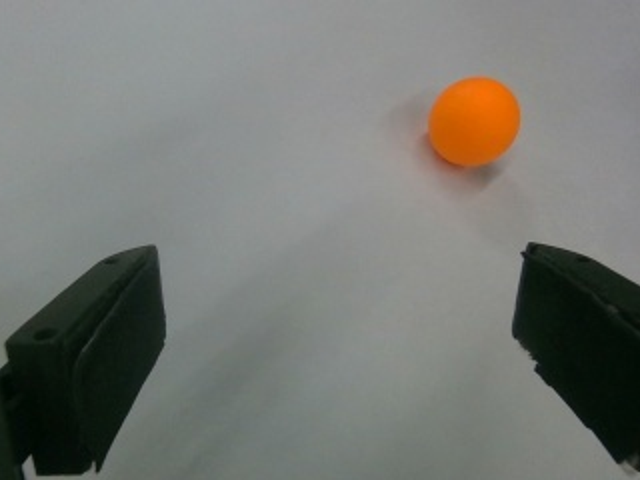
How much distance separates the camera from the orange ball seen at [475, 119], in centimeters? 18.6 centimeters
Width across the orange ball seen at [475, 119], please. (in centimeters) 3.8 centimeters
